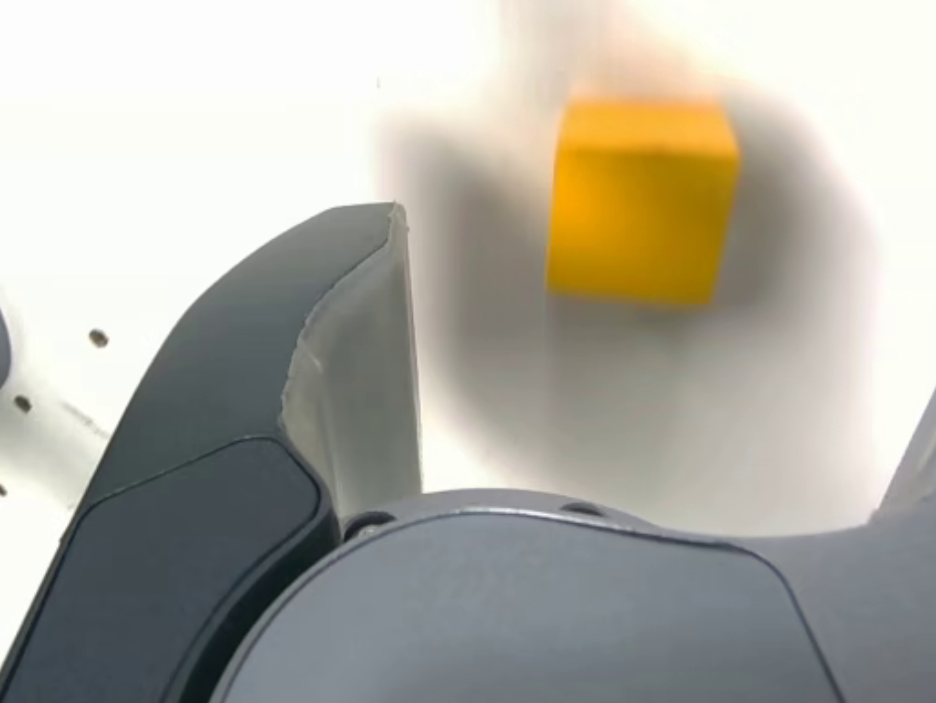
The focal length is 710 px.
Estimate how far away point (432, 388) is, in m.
0.256
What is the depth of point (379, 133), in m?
0.217
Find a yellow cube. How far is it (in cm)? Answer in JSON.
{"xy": [647, 170], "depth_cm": 16.3}
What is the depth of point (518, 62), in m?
0.196
